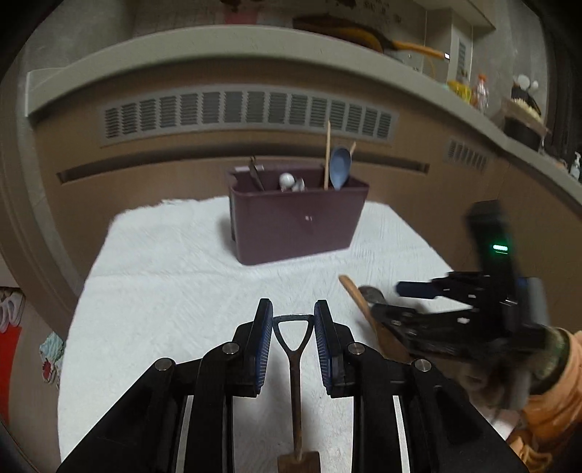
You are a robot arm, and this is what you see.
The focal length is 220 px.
How much is the distance from the point at x=374, y=227 to the point at x=225, y=245, in cm? Reply in plain English.
The vector from the point at x=374, y=227 to the point at x=225, y=245 has a length of 27.3 cm.
Need depth of the point at x=250, y=348 from the camera. I need it in cm. Reply in plain English.
The point at x=250, y=348 is at a depth of 7.9 cm.
Could you work out the distance between the point at x=461, y=197 and the point at x=428, y=127, in cm? Reply in plain English.
Measured in 3D, the distance from the point at x=461, y=197 to the point at x=428, y=127 is 31.8 cm.
depth from camera for the point at x=225, y=245
I need it in cm. Reply in plain English.
From where the picture was taken, the point at x=225, y=245 is about 31.6 cm away.
Quick one: the point at x=461, y=197 nearer the lens than the point at x=428, y=127?
No
